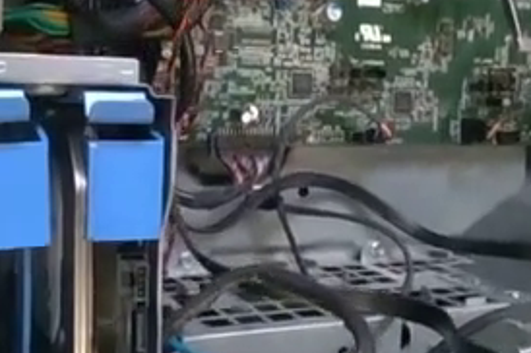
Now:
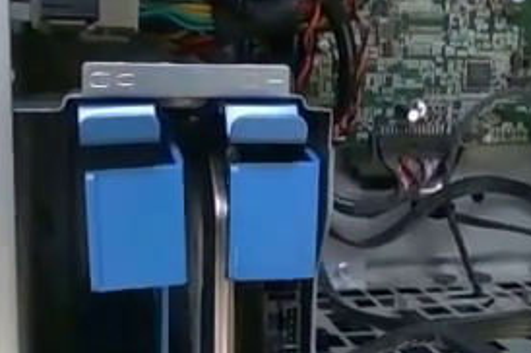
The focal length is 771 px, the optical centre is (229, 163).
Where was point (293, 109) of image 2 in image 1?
[142, 95]
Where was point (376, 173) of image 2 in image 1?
[214, 170]
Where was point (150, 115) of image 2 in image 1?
[20, 97]
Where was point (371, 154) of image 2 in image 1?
[209, 152]
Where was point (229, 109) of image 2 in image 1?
[87, 95]
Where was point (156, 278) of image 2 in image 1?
[22, 240]
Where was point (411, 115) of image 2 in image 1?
[244, 118]
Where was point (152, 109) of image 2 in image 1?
[21, 93]
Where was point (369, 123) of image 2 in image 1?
[207, 124]
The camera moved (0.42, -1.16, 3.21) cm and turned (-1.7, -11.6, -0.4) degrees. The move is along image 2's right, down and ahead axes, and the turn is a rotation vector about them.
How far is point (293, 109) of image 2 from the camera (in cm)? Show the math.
Same point in image 1: (142, 95)
Lens distortion: small
With the camera's turn undone = (142, 95) rotated by (1.7, 11.6, 0.4) degrees = (299, 72)
Shift in y = 72 - 109 = -37 px
Pixels from centre = 72 - 163 = -91 px
Depth = (focal length * move down - pixels from centre * move ahead) / shift = (771 * (-1.16) - (-91) * 3.21) / (-37) = (-894.36 - (-292.11)) / (-37) = -602.25 / (-37) = 16.3 cm
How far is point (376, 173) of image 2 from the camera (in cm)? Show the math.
Same point in image 1: (214, 170)
Lens distortion: small
With the camera's turn undone = (214, 170) rotated by (1.7, 11.6, 0.4) degrees = (372, 147)
Shift in y = 147 - 173 = -26 px
Pixels from centre = 147 - 163 = -16 px
Depth = (focal length * move down - pixels from centre * move ahead) / shift = (771 * (-1.16) - (-16) * 3.21) / (-26) = (-894.36 - (-51.36)) / (-26) = -843 / (-26) = 32.4 cm
